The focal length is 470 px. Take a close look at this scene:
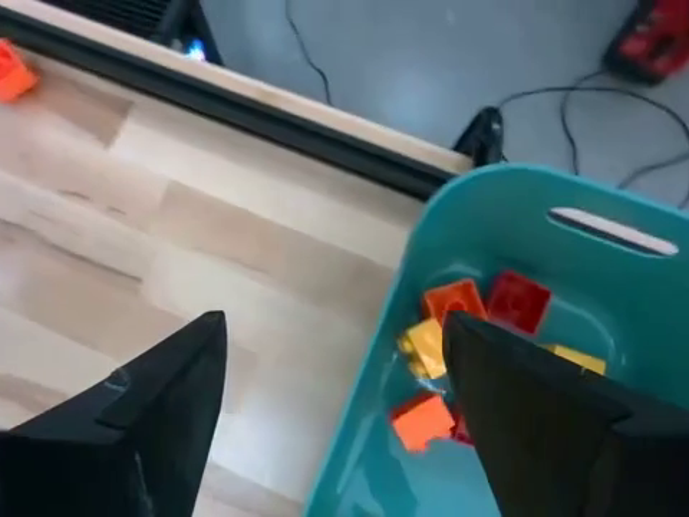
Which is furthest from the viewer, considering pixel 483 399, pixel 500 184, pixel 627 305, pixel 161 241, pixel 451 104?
pixel 451 104

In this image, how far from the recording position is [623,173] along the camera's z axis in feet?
4.075

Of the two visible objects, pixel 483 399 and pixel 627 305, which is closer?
pixel 483 399

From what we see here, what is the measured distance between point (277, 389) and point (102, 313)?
134 mm

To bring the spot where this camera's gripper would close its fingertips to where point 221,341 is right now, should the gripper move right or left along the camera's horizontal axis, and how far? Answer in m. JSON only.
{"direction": "left", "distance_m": 0.027}

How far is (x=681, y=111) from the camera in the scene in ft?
4.195

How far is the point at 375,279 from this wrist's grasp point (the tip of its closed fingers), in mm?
215

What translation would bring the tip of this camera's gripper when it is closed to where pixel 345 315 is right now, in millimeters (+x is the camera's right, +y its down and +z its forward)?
(-1, 20, 209)

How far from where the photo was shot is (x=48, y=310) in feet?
1.022

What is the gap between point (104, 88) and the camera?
0.343 metres

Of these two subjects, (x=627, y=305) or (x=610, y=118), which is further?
(x=610, y=118)

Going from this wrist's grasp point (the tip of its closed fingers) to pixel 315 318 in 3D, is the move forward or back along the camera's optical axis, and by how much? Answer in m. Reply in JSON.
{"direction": "forward", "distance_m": 0.208}

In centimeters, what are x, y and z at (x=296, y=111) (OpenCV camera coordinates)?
(-3.6, -10.8, 34.0)

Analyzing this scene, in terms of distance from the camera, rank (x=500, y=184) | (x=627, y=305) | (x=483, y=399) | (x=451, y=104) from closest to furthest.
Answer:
(x=483, y=399) → (x=500, y=184) → (x=627, y=305) → (x=451, y=104)

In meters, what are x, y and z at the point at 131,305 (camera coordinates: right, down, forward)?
(-0.149, 0.033, 0.315)

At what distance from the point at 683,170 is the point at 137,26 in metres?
1.306

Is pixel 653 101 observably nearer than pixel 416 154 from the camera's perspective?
No

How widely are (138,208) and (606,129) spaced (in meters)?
1.283

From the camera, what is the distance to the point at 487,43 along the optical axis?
4.286ft

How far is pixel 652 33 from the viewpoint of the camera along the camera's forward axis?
3.743 ft

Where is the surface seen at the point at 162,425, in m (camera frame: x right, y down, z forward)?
(-0.026, 0.024, 0.065)

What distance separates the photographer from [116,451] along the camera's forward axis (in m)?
0.052

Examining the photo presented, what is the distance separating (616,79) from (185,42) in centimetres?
111.7

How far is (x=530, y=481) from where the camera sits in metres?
0.078

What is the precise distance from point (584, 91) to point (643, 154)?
22.0cm

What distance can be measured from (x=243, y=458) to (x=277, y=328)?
0.087 meters

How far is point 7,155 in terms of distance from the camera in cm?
33.1
